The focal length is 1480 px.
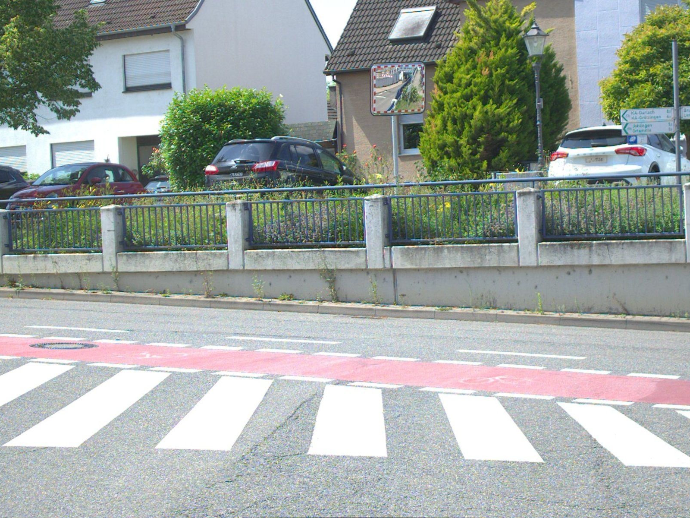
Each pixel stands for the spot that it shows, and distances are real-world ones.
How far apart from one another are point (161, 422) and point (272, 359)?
4.89 metres

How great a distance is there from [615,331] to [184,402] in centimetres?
1073

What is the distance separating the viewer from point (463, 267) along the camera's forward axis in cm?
2330

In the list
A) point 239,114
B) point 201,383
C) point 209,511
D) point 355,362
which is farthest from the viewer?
point 239,114

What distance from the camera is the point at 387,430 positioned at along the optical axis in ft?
35.3

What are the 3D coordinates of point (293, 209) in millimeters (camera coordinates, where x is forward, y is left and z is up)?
(25386, 881, 844)

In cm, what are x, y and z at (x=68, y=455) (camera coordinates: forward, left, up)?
(939, 175, -124)

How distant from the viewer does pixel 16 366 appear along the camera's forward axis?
14.5m

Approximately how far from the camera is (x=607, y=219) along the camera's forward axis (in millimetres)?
22635

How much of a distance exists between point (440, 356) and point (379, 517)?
921 cm

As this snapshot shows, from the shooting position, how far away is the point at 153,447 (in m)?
9.60

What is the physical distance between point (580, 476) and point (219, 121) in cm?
3180

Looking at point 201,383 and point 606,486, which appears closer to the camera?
point 606,486

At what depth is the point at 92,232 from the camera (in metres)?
27.0

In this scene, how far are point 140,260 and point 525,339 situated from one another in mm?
8830

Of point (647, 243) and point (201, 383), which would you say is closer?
point (201, 383)

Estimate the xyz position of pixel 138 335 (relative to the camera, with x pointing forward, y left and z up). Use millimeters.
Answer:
(18362, 2567, -943)

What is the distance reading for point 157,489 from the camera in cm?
819

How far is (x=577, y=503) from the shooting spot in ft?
26.2

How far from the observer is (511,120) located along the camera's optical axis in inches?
1523

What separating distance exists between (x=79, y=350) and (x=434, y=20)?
31901 mm

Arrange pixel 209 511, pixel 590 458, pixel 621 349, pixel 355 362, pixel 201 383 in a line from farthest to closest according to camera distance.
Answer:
pixel 621 349 → pixel 355 362 → pixel 201 383 → pixel 590 458 → pixel 209 511

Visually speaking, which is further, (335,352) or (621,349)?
(621,349)
